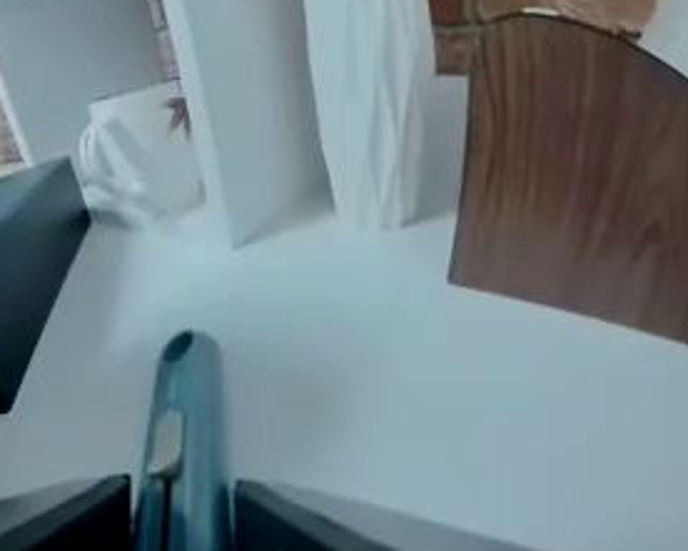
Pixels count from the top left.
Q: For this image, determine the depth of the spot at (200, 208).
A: 27.3 cm
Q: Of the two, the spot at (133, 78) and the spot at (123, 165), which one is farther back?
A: the spot at (133, 78)
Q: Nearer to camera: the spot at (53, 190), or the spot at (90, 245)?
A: the spot at (53, 190)
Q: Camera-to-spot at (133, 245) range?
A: 24.8 cm
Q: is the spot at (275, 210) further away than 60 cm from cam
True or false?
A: false
